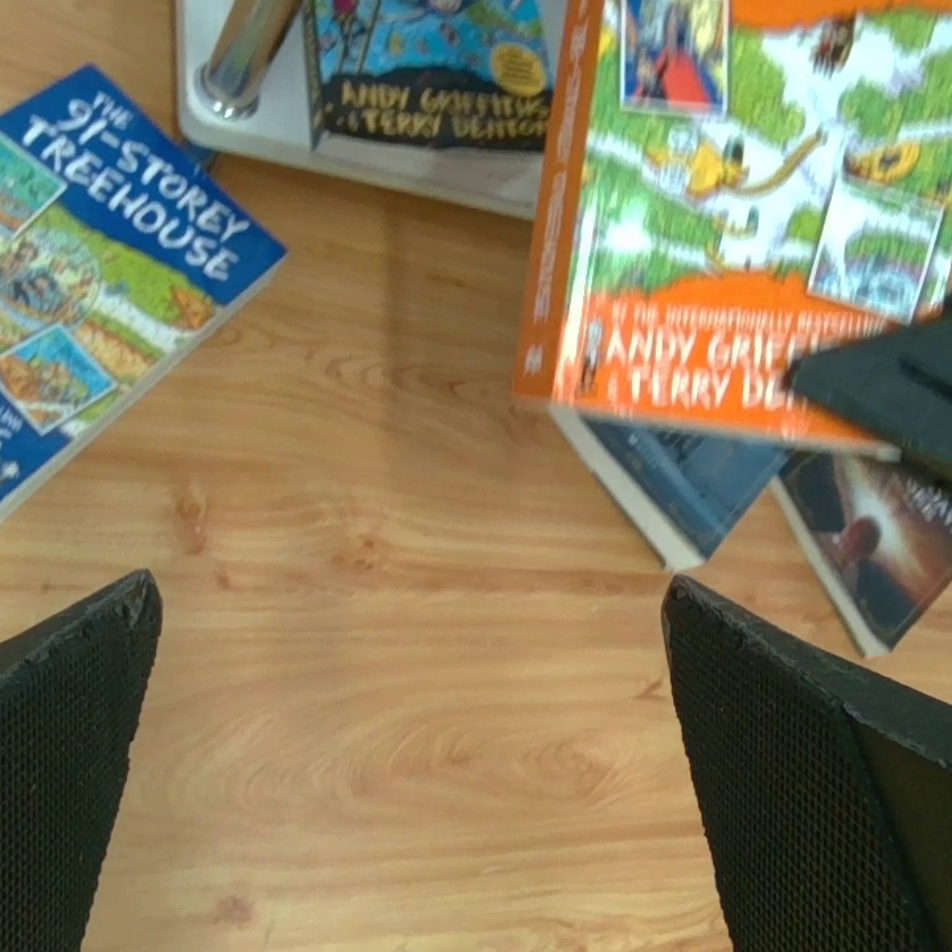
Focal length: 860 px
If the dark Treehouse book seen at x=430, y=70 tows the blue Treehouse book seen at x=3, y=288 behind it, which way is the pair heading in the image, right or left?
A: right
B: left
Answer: A
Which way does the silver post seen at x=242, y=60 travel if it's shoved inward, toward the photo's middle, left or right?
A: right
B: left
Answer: A
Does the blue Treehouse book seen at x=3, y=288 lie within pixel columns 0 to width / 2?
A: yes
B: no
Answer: A
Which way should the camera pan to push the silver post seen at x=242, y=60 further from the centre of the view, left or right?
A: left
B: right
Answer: B
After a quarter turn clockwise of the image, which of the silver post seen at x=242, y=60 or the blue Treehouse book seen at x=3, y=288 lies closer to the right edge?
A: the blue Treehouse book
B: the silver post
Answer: B
